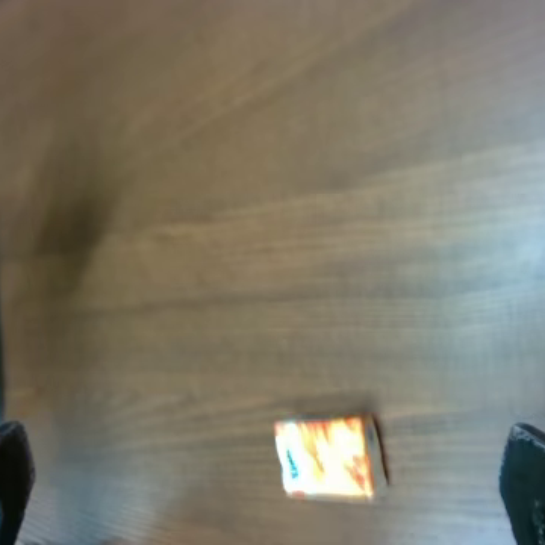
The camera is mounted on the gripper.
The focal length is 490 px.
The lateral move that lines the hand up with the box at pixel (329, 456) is 5 cm to the right.
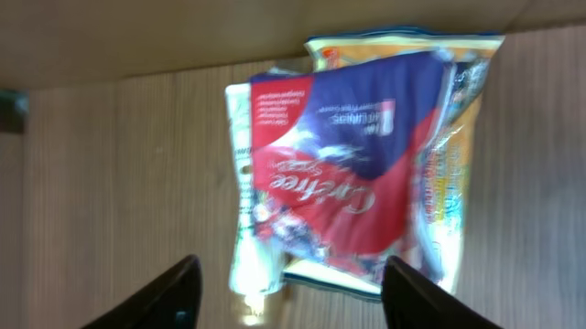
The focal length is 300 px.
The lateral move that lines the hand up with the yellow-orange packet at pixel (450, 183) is 11 cm to the right.
